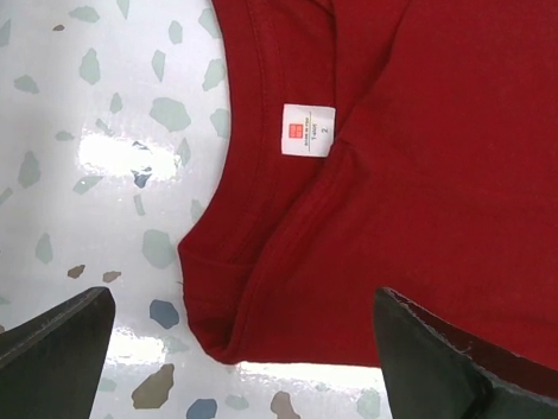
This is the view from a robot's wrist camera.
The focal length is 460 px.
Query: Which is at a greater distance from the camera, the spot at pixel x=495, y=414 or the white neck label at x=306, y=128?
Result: The white neck label at x=306, y=128
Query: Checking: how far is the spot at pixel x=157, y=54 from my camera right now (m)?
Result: 0.225 metres
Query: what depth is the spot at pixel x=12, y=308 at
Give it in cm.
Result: 21.2 centimetres
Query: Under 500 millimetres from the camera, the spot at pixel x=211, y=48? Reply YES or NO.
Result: YES
